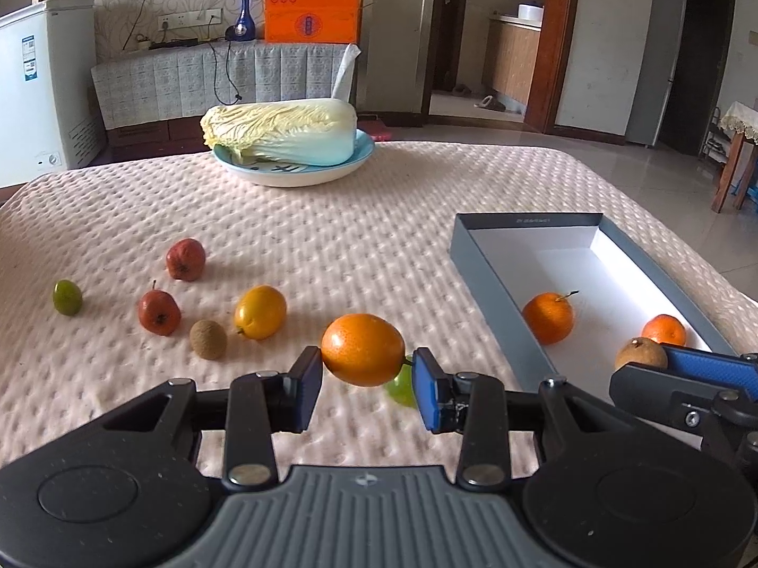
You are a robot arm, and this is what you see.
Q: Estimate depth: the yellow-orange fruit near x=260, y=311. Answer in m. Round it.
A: The yellow-orange fruit near x=260, y=311 sits about 0.25 meters away.
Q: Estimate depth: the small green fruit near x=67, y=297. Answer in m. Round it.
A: The small green fruit near x=67, y=297 sits about 0.24 meters away.
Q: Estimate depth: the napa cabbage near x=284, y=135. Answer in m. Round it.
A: The napa cabbage near x=284, y=135 sits about 0.44 meters away.
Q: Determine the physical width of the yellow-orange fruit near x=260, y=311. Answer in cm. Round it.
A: The yellow-orange fruit near x=260, y=311: about 3 centimeters.
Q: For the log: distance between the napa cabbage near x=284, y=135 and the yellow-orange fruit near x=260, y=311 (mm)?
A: About 265 millimeters.
